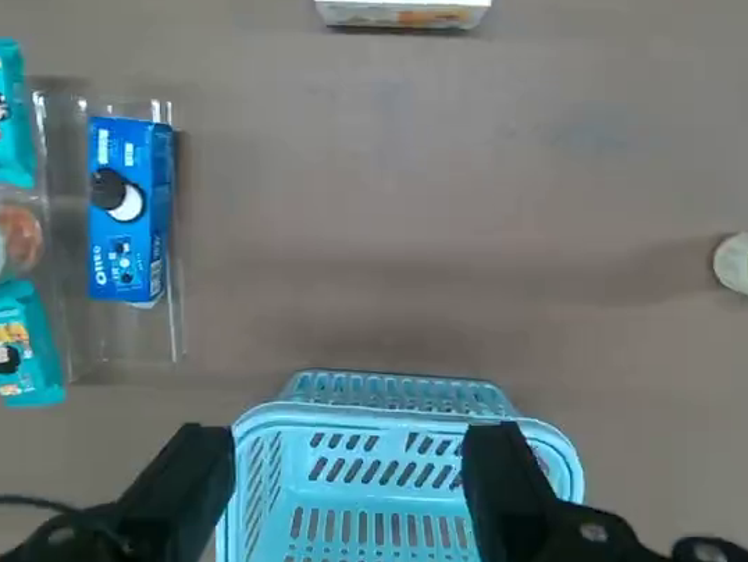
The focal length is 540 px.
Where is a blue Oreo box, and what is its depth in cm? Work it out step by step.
Pixel: (129, 150)
Edges: (130, 118), (130, 302)
Apparent span = 302 - 118 = 184 px
Actual span ≈ 17.6 cm
Distance = focal length × actual span / apparent span = 540 × 17.6 / 184 = 51.7 cm
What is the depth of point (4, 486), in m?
0.651
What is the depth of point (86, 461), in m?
0.647
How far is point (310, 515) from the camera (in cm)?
63.6
